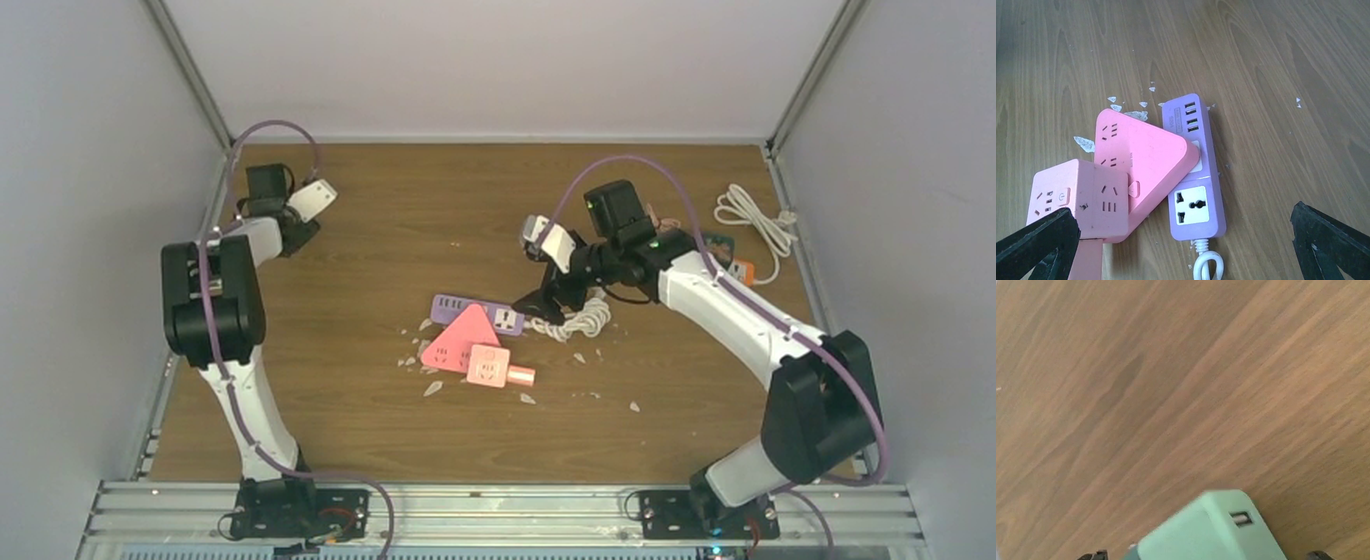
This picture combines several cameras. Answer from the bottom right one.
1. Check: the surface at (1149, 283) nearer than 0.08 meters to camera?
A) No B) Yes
A)
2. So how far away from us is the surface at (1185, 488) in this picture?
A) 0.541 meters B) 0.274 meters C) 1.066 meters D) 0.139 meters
D)
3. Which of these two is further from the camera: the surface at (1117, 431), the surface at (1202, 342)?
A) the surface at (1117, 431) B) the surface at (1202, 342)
A)
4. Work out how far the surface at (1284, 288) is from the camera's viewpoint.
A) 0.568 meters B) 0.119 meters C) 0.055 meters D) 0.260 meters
B)
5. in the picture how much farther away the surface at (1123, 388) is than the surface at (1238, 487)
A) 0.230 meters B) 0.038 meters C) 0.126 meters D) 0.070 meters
B)
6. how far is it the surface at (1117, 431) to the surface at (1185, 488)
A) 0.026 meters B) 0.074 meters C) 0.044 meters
C)
